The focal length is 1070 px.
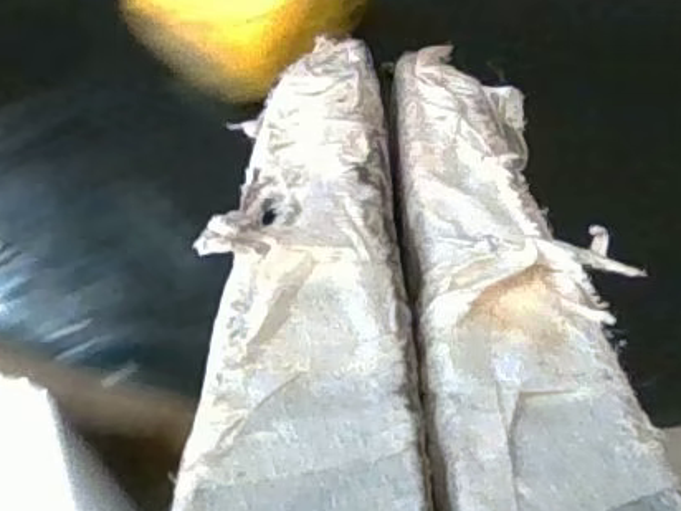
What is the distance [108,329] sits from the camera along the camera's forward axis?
34.0 centimetres

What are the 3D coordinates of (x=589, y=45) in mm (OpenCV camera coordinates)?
(82, -70, 350)

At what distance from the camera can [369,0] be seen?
14.28 inches

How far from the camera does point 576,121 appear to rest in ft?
1.127

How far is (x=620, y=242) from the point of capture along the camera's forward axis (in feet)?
1.090

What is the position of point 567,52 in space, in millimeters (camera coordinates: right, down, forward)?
(74, -68, 350)

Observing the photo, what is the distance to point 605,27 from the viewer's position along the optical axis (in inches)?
13.85

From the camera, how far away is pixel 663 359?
320mm

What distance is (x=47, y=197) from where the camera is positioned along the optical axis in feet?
1.163

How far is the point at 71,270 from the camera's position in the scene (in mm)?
347

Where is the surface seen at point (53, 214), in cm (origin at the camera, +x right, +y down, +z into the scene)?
(-9.7, -1.4, 35.3)

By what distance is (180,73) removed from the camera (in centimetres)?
36.2
